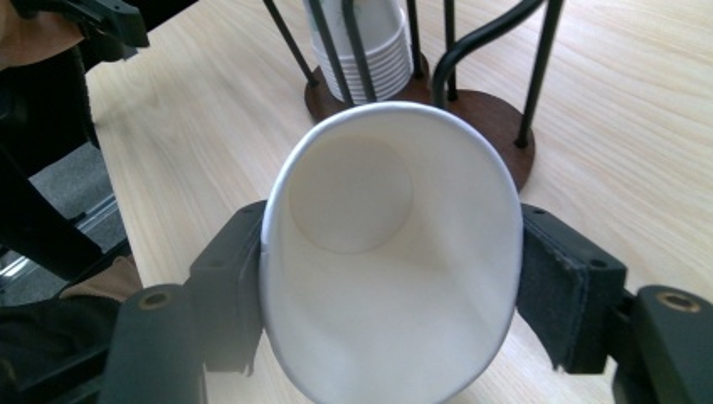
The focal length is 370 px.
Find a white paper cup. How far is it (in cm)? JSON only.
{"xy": [389, 261], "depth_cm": 13.7}
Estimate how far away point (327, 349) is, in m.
0.089
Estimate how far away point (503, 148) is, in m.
0.237
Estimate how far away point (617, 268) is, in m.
0.066
